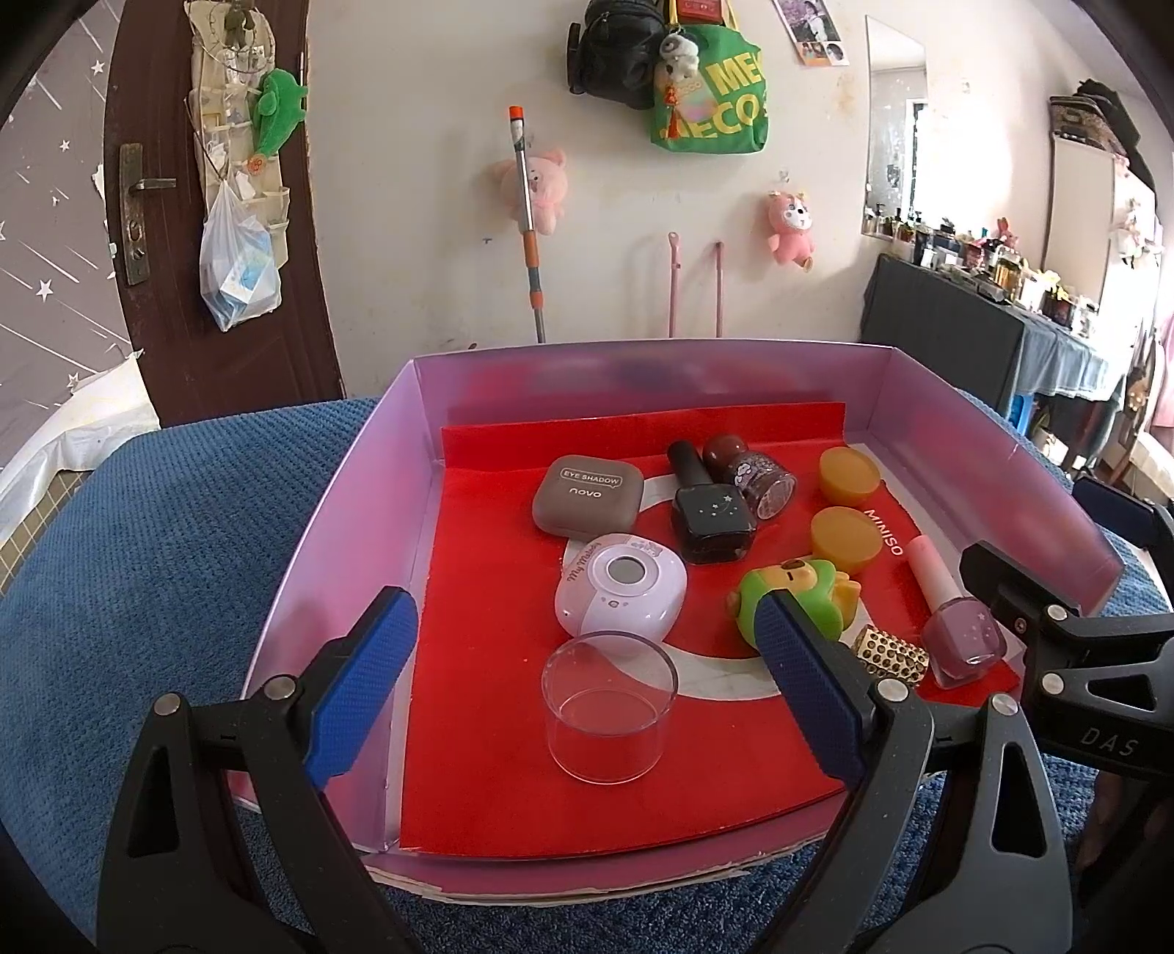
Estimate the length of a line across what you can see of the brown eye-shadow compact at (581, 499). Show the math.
Real size ≈ 4.9 cm
Endpoints: (535, 493), (640, 507)
Size in pixels = sqrt((640 - 535)^2 + (507 - 493)^2) = 106 px
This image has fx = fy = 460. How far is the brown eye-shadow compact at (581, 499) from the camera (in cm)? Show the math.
Depth = focal length * real size / size in pixels = 460 * 4.9 / 106 = 21.3 cm
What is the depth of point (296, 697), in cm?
6.3
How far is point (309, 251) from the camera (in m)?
1.027
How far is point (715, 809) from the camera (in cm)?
10.8
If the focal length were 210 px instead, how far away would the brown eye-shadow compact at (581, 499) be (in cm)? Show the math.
Depth = focal length * real size / size in pixels = 210 * 4.9 / 106 = 9.7 cm
